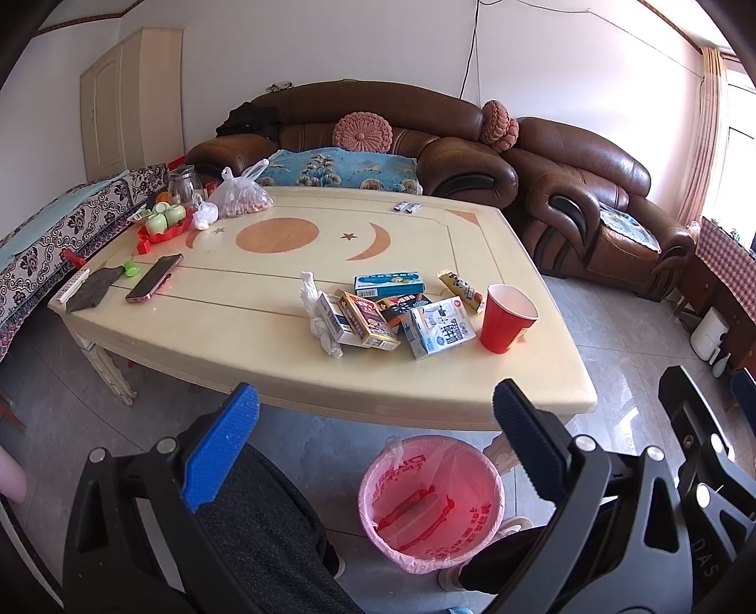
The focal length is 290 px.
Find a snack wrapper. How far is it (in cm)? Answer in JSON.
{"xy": [461, 285], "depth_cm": 50.0}
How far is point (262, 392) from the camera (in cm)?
37.7
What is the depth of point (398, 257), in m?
0.62
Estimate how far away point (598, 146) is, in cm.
144.1
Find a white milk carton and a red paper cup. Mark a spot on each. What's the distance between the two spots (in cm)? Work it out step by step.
White milk carton: pixel (437, 329), depth ≈ 38.0 cm
Red paper cup: pixel (507, 318), depth ≈ 36.8 cm
Offset across the image ≈ 9.7 cm
Depth offset = 38.0 − 36.8 = 1.2 cm
Distance = √(offset across the image² + depth offset²) = √(9.7² + 1.2²) = 9.8 cm
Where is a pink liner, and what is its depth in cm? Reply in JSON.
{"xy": [431, 501], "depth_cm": 60.2}
